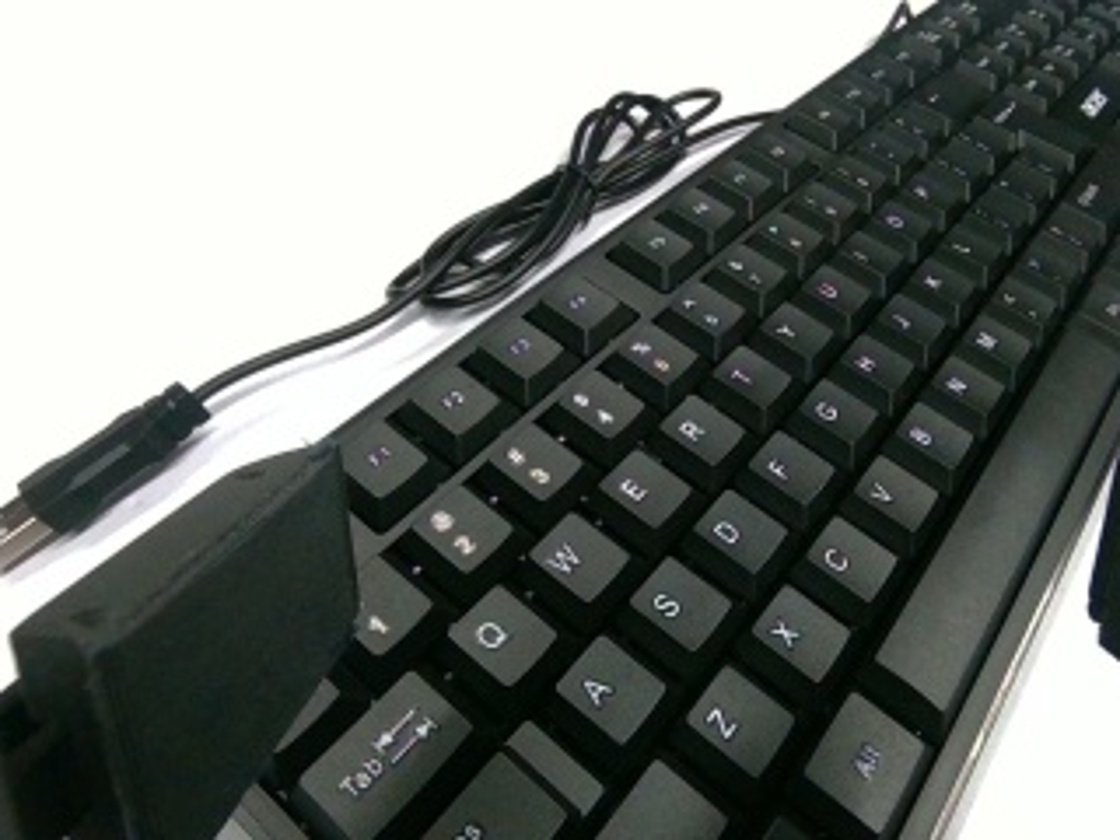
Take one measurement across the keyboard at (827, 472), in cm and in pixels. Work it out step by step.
True span: about 12.9 cm
Edges: (488, 321), (1054, 574)
Span in the image = sqrt((1054 - 488)^2 + (574 - 321)^2) = 620 px
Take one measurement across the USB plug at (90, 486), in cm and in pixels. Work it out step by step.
True span: about 1.2 cm
Edges: (68, 454), (103, 506)
Span in the image = sqrt((103 - 68)^2 + (506 - 454)^2) = 63 px
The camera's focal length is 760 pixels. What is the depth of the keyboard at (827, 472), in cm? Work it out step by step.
Distance from the camera = focal length * true span / span in the image = 760 * 12.9 / 620 = 15.8 cm
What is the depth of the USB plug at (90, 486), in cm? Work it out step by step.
Distance from the camera = focal length * true span / span in the image = 760 * 1.2 / 63 = 14.5 cm
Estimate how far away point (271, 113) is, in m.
0.242
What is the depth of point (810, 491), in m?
0.150
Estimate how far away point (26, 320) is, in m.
0.179
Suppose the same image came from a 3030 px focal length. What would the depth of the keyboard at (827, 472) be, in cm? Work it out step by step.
Distance from the camera = focal length * true span / span in the image = 3030 * 12.9 / 620 = 63.0 cm
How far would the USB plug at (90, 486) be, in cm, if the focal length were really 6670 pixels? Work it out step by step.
Distance from the camera = focal length * true span / span in the image = 6670 * 1.2 / 63 = 127.0 cm
